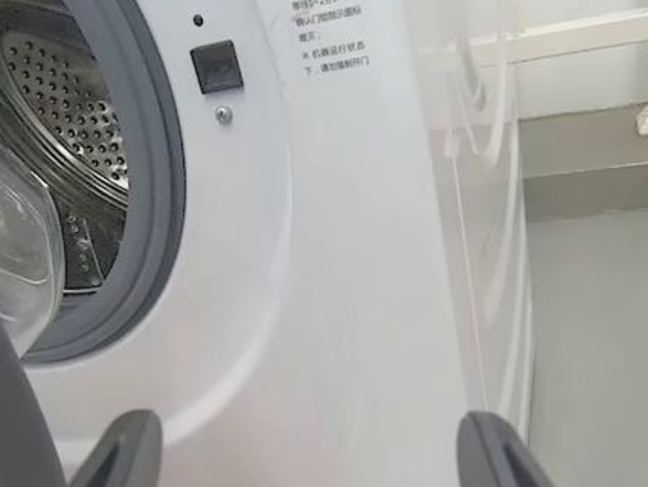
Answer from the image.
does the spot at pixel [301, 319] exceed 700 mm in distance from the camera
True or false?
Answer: False.
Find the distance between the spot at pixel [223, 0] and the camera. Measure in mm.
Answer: 352 mm.
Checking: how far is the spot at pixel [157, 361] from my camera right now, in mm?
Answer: 465 mm.
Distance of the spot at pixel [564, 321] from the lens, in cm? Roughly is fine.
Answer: 92 cm.
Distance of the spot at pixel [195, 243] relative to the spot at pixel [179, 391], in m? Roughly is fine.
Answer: 0.11 m.
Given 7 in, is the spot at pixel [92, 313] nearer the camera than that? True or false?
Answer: False.
